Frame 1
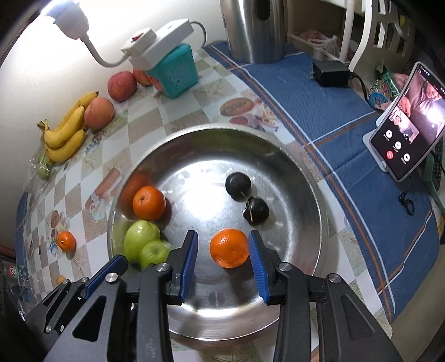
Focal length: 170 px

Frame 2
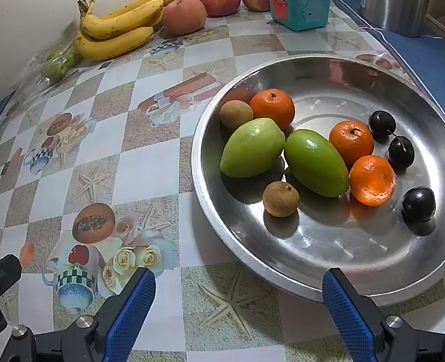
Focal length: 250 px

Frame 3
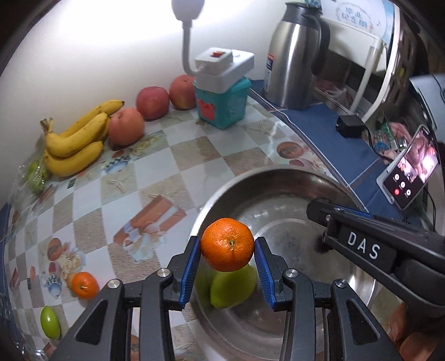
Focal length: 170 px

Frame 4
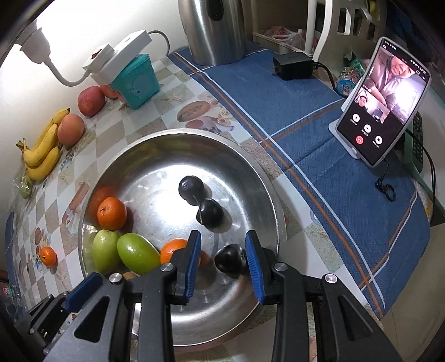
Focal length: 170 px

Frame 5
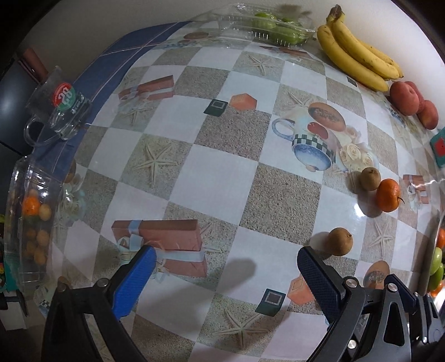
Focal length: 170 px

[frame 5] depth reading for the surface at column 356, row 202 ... 142 mm
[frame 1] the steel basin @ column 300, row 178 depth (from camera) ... 154 mm
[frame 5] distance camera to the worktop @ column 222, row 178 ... 155 mm
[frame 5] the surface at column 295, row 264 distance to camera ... 134 mm
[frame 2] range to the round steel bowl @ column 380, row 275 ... 135 mm
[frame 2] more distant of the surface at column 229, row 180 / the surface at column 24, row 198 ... the surface at column 24, row 198
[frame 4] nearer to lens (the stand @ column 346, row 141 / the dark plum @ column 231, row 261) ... the dark plum
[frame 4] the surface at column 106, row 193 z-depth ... 186 mm
